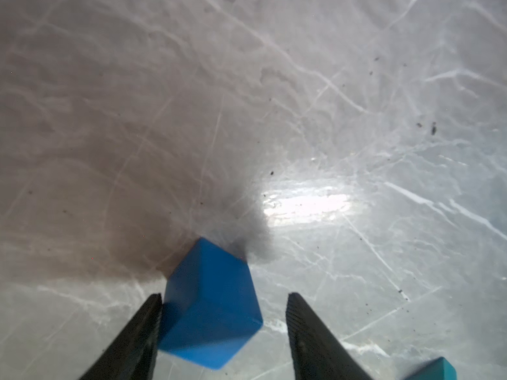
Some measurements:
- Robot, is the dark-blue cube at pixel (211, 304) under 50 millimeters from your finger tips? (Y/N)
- Y.
